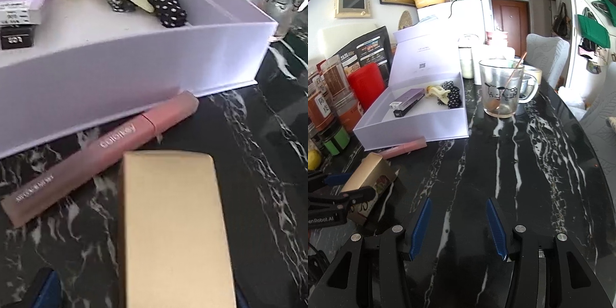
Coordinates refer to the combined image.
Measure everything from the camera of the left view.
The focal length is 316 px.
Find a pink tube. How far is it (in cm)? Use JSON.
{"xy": [99, 158], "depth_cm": 15.8}
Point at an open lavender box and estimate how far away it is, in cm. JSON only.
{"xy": [88, 70], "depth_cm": 14.8}
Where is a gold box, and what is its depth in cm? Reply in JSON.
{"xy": [176, 286], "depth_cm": 9.6}
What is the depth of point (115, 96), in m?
0.172
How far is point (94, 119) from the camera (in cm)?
18.1
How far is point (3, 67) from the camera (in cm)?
12.1
